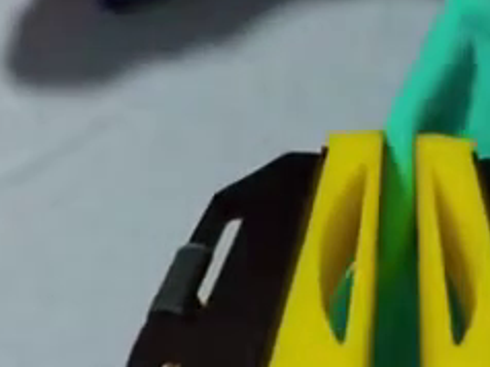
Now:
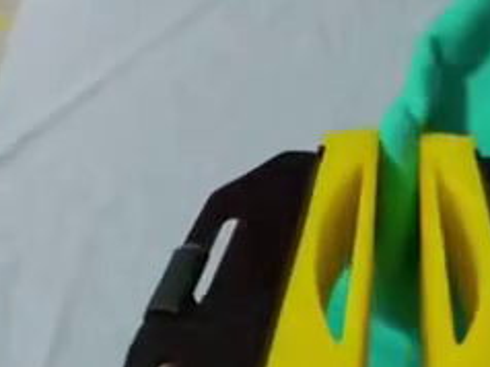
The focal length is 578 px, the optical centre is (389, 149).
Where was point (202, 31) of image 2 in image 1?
[57, 181]
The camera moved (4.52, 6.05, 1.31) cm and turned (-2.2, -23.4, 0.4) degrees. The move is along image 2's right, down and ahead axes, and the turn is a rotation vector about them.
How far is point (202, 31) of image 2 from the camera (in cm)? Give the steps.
In image 1: (57, 181)
Lens distortion: too large to triangulate
Estimated depth: about 26.3 cm
